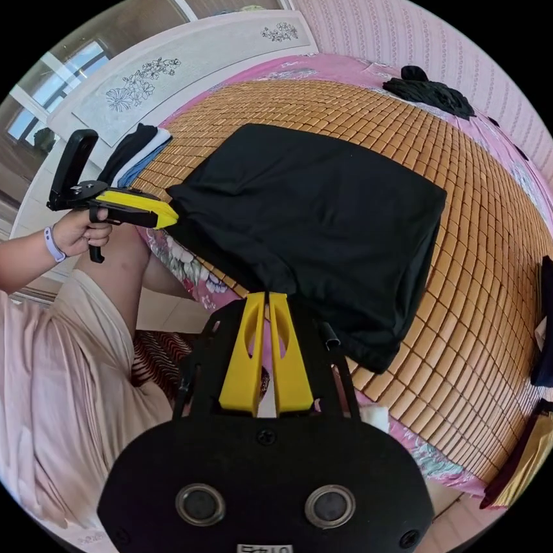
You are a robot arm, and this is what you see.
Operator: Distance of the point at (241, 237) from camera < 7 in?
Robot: Nope
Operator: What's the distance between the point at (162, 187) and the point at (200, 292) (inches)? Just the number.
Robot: 12.8
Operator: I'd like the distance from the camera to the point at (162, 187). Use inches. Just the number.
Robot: 15.1
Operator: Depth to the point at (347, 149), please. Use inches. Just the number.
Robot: 11.2
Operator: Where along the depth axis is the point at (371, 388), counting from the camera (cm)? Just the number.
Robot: 17.2
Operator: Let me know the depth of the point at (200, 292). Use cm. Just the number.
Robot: 28.6
